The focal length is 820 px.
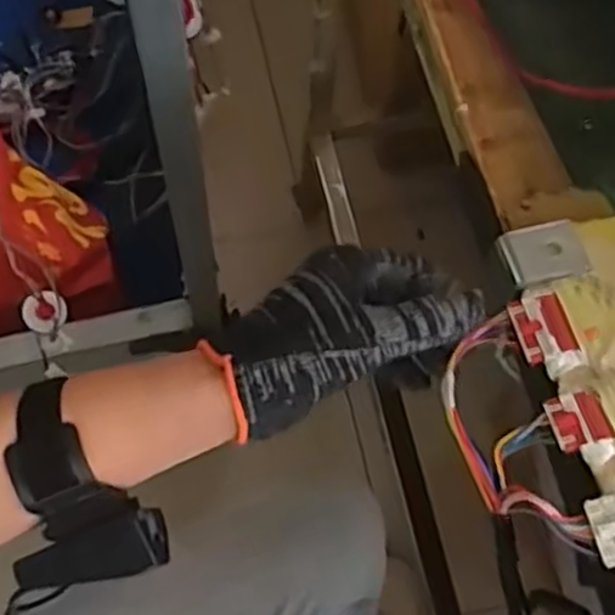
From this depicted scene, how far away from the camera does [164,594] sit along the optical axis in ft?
1.924

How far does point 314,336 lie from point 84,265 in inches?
26.36

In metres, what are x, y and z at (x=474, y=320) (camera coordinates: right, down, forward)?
(0.079, 0.005, 0.395)

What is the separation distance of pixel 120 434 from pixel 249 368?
0.070m

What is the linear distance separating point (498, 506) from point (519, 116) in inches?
9.21

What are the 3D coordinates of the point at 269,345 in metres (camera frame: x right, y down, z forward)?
(-0.018, 0.017, 0.377)

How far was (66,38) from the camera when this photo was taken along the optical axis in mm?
1380

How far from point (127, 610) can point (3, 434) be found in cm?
24.0

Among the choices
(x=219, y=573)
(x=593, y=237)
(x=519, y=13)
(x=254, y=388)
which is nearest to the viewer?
(x=254, y=388)

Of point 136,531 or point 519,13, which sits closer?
point 136,531

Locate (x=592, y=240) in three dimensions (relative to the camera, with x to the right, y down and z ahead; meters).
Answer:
(0.147, -0.035, 0.428)

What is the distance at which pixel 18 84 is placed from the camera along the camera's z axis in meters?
1.244

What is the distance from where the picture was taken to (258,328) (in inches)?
15.49

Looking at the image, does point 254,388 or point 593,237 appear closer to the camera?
point 254,388

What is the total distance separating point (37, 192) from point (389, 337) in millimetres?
751

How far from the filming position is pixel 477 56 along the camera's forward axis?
0.491 m

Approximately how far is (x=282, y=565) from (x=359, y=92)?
2.411 ft

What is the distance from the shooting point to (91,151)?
1.244 meters

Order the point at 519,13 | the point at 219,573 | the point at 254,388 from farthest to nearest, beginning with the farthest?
the point at 219,573 > the point at 519,13 > the point at 254,388

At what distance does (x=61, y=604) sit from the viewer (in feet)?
1.922

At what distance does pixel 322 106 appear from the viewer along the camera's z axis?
3.624ft

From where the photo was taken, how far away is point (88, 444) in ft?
1.267

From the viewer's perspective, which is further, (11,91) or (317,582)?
(11,91)
